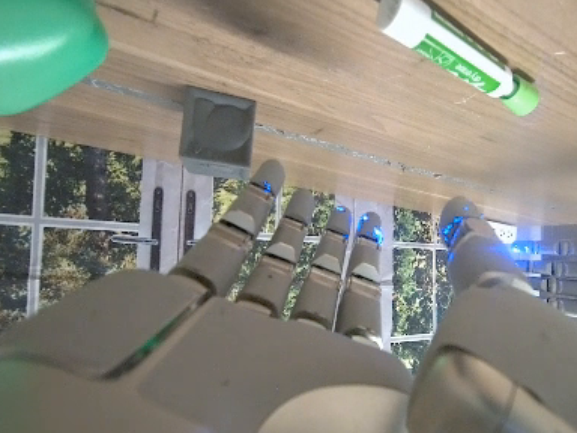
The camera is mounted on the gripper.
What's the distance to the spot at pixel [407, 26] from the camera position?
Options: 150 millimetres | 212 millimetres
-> 150 millimetres
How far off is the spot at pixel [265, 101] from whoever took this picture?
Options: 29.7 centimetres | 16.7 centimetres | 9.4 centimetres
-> 29.7 centimetres
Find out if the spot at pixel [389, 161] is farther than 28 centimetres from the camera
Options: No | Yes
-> Yes
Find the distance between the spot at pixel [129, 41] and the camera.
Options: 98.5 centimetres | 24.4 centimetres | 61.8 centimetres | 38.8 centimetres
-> 24.4 centimetres
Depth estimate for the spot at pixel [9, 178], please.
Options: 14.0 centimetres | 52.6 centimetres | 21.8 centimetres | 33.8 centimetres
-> 52.6 centimetres
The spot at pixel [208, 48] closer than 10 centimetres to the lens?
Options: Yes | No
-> No
